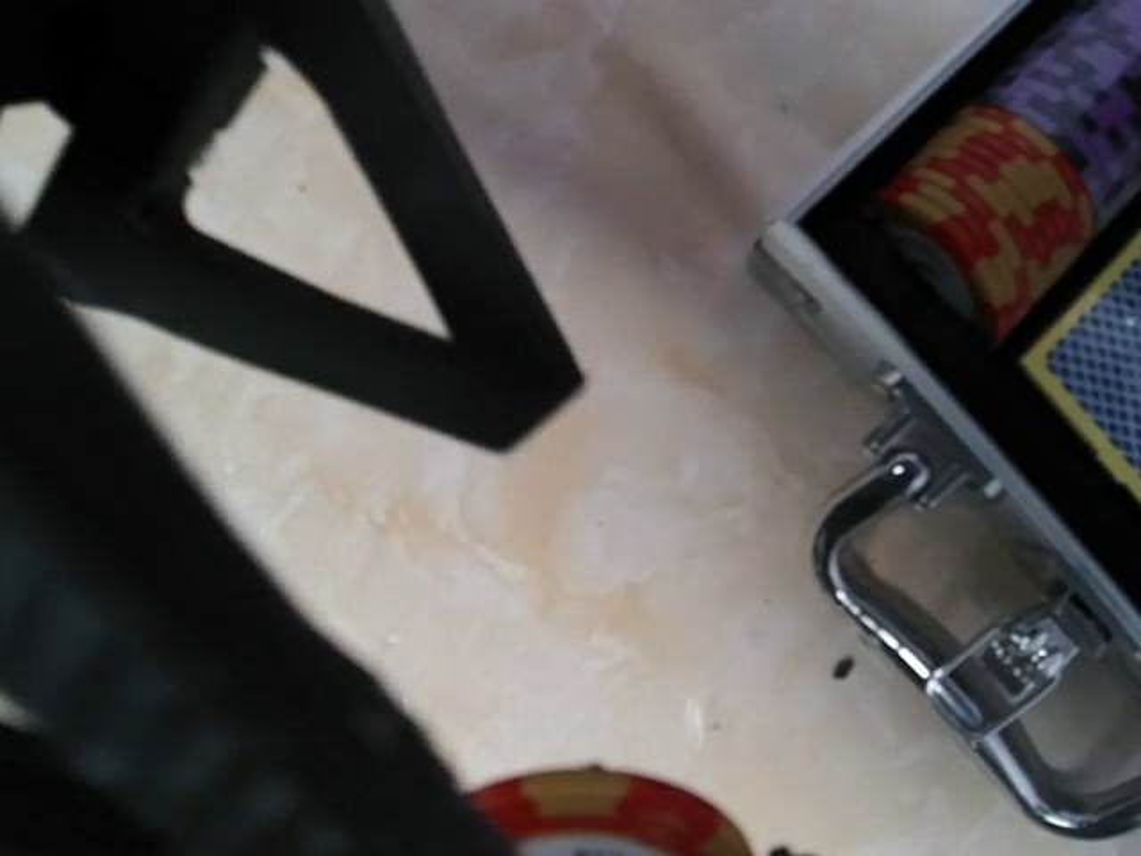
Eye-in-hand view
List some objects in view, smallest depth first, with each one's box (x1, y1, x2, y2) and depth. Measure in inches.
1. red and yellow poker chip: [472, 769, 751, 856]; 3.3 in
2. red and yellow poker chip: [877, 107, 1095, 341]; 6.3 in
3. purple poker chip: [982, 0, 1141, 225]; 6.3 in

